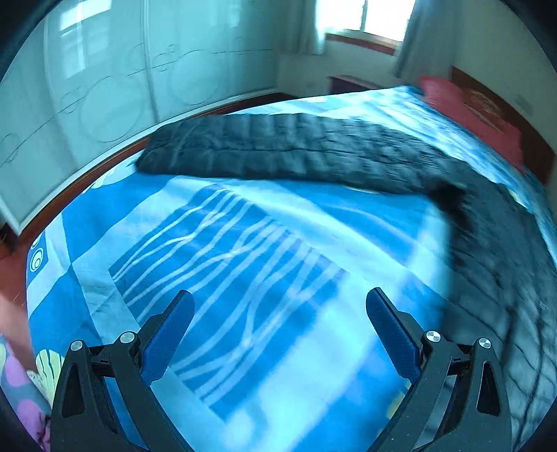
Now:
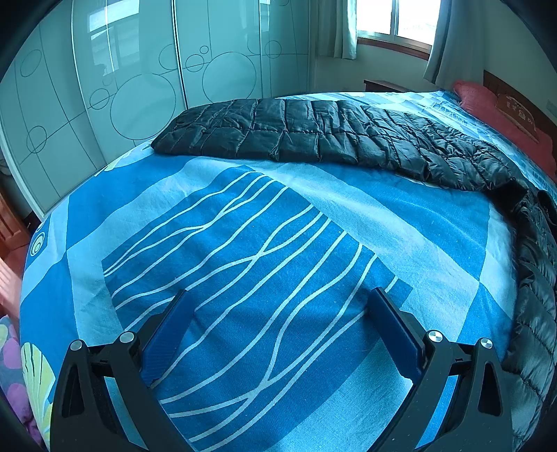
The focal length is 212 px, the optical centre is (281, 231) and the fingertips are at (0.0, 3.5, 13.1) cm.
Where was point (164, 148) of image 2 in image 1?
[147, 167]
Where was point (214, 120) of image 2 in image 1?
[187, 140]
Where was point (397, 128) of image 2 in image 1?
[346, 140]
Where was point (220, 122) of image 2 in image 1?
[193, 142]
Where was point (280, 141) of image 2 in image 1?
[244, 160]
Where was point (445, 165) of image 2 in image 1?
[384, 173]
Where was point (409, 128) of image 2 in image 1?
[358, 138]
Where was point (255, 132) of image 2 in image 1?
[223, 152]
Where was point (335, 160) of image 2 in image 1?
[289, 176]
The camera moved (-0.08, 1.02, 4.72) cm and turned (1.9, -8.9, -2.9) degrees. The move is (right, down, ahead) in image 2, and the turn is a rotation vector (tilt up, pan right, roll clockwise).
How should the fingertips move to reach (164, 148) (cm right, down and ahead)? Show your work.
Same point in image 1: (147, 167)
Lens distortion: too large to triangulate
Depth ≈ 18.5 cm
Right of the camera ≈ -12.2 cm
Down from the camera ≈ -8.7 cm
Offset = (right, down, depth) − fingertips = (-12.2, -8.7, 18.5) − (0.0, 3.5, 13.1) = (-12.2, -12.2, 5.4) cm
If I closed now, would that point be between the fingertips? no
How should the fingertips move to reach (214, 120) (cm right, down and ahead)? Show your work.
Same point in image 1: (187, 140)
Lens distortion: significant, but it mostly cancels in the depth
With the camera's turn undone = (187, 140) rotated by (-1.9, 8.9, 2.9) degrees = (229, 149)
Parallax in y = 149 − 120 = 29 px
Pixels from centre = 149 − 231 = -82 px
Depth = (focal length × move down − pixels from centre × move ahead) ÷ parallax = (212 × 1.02 − (-82) × 4.72) ÷ 29 = (216.24 − (-387.04)) ÷ 29 = 603.28 ÷ 29 = 20.8 cm
Right of the camera ≈ -7.6 cm
Down from the camera ≈ -12.6 cm
Offset = (right, down, depth) − fingertips = (-7.6, -12.6, 20.8) − (0.0, 3.5, 13.1) = (-7.6, -16.1, 7.7) cm
If I closed now, would that point be between the fingertips? no
